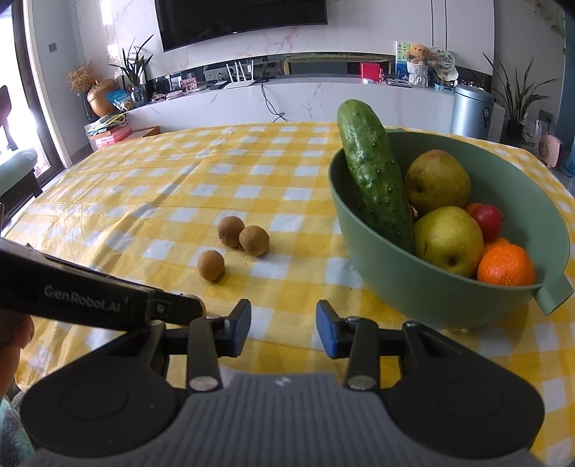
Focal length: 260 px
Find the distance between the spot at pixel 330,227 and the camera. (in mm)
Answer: 256
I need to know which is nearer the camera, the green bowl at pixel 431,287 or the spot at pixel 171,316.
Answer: green bowl at pixel 431,287
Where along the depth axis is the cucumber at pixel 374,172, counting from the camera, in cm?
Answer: 16.9
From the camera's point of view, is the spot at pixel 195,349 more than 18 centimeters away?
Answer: No
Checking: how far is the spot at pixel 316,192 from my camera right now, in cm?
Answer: 30.8
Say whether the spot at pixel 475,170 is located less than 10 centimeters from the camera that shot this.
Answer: No
